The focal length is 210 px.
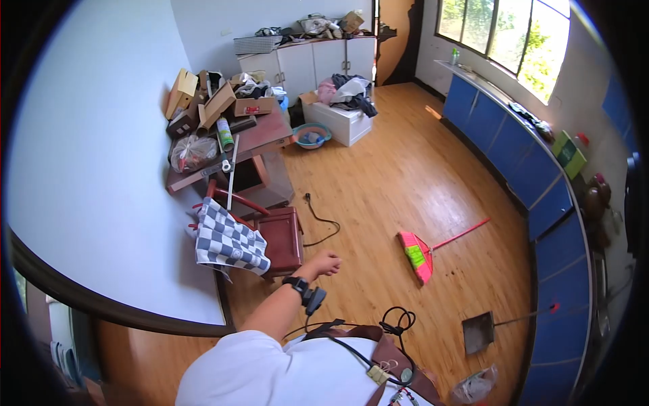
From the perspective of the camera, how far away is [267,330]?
0.320 m

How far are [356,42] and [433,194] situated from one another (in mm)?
1728

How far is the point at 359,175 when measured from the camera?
1695 millimetres

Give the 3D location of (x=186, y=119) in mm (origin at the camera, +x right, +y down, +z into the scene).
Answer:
(-837, -510, 965)

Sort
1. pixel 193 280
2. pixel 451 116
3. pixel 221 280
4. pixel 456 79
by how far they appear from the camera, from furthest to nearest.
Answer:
pixel 451 116 → pixel 456 79 → pixel 221 280 → pixel 193 280

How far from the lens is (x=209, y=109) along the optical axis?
1044mm

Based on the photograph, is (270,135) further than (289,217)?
No

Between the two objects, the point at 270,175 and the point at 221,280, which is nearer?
the point at 221,280

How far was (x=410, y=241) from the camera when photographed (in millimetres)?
1312

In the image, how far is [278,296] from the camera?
0.389m

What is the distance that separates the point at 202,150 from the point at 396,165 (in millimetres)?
1508

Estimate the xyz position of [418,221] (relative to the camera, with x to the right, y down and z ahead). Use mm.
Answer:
(690, 123, 1427)

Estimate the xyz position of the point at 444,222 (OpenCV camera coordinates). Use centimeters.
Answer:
(91.8, 13.4, 141.4)

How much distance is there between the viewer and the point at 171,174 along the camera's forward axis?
93.8 centimetres

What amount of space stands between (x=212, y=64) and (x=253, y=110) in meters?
1.238

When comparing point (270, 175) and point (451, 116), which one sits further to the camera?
point (451, 116)

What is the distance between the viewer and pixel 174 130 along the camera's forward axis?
102.7 cm

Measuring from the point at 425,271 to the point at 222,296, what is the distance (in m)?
1.311

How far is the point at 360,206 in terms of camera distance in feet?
5.023

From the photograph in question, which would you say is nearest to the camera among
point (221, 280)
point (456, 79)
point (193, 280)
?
point (193, 280)

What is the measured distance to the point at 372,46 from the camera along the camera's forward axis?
73.55 inches

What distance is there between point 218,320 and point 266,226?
0.641 m

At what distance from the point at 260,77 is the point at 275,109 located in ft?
2.786
